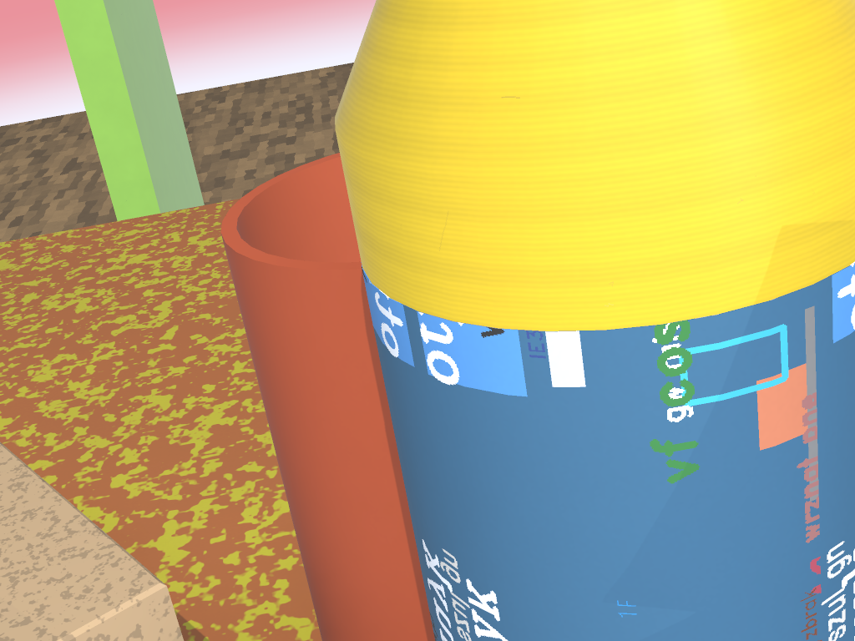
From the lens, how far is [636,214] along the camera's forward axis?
12.0 centimetres

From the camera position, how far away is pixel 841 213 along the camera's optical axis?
0.419 ft

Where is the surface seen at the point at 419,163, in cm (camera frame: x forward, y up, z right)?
(12.7, 1.7, -0.1)

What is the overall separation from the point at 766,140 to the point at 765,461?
3.8 centimetres

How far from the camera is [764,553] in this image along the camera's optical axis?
5.49 inches

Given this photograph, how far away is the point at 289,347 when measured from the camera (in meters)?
0.208

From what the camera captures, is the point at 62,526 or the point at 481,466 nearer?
the point at 481,466

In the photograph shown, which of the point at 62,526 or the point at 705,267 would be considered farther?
the point at 62,526

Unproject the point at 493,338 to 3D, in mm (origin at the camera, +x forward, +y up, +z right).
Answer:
(132, -2, 7)

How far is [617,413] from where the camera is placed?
0.130 m

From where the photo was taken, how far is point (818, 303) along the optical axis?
0.425ft

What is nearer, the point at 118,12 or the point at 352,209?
the point at 352,209

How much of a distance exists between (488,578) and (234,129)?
382.9 centimetres

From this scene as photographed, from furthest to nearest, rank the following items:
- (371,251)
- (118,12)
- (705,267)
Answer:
1. (118,12)
2. (371,251)
3. (705,267)

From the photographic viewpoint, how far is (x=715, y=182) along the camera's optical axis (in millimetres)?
119

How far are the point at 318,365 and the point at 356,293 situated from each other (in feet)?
0.058

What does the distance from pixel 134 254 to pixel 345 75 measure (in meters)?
3.921

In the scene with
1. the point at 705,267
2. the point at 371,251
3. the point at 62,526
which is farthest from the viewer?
the point at 62,526

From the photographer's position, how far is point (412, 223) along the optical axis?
132mm

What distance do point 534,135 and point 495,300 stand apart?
0.063 ft

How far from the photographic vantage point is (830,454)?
0.455 ft

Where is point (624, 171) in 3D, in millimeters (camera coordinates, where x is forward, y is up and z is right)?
(118, 15, 20)

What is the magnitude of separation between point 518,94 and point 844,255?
0.041 metres
